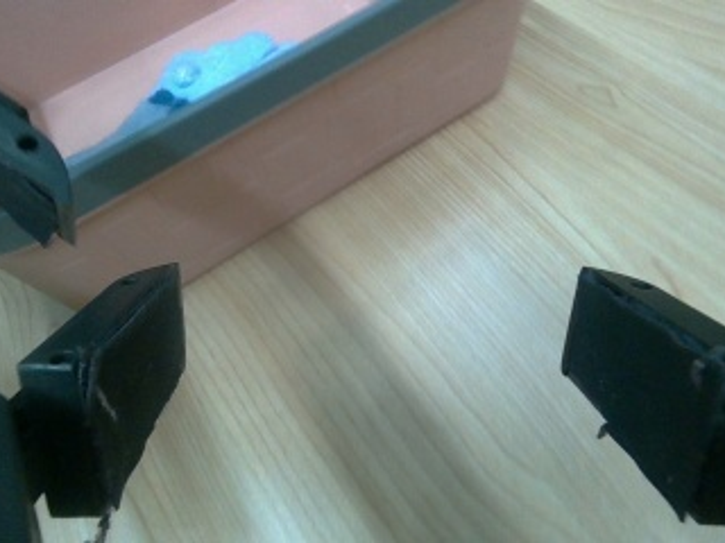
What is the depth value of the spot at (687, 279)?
About 8.0 in from the camera.

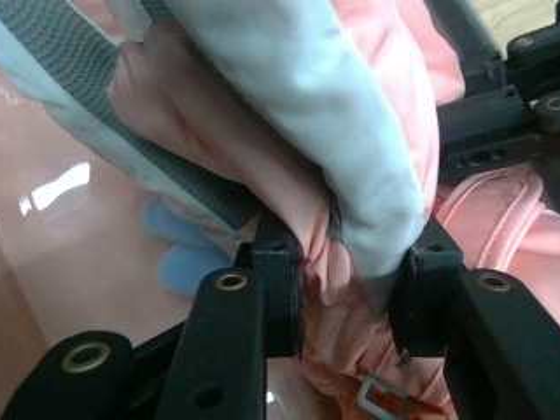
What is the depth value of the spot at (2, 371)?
About 5.5 in from the camera.

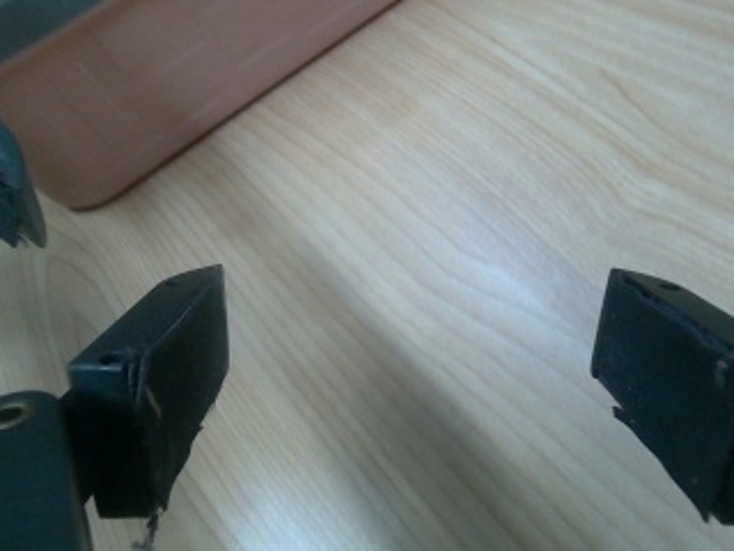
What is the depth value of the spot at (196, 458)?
About 6.3 in from the camera.

